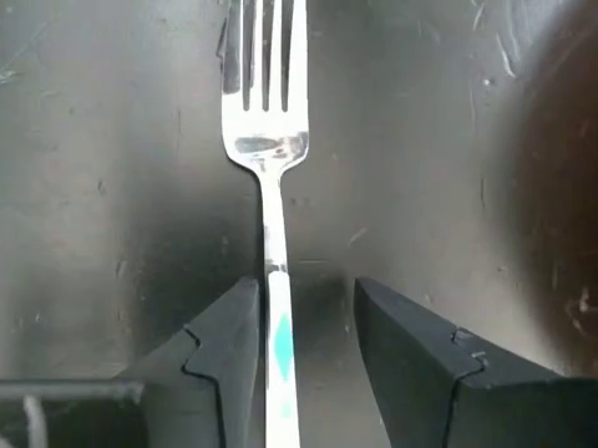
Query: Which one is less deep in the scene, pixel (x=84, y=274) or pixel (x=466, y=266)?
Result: Pixel (x=84, y=274) is nearer.
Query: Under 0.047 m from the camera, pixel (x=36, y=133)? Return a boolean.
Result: false
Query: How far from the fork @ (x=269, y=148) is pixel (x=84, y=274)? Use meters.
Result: Around 0.056 m, point to point.
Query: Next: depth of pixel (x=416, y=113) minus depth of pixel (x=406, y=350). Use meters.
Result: About 0.039 m further away.
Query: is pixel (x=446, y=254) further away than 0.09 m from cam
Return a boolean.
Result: true
